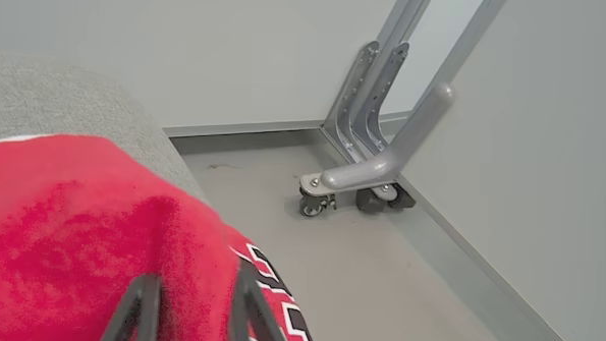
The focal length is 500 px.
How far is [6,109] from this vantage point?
0.272 m

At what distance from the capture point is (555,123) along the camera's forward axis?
674 mm

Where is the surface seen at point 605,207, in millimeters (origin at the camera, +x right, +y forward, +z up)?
(333, 647, -43)

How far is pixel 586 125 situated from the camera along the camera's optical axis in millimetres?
651

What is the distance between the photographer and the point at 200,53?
27.51 inches

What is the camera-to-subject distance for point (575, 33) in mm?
644

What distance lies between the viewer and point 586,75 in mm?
644

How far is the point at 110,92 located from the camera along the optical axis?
33.3cm

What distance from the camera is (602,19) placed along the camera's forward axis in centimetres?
62.2

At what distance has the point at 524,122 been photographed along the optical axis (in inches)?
27.61

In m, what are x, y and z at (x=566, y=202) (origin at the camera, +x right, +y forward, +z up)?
(0.307, 0.678, -0.040)
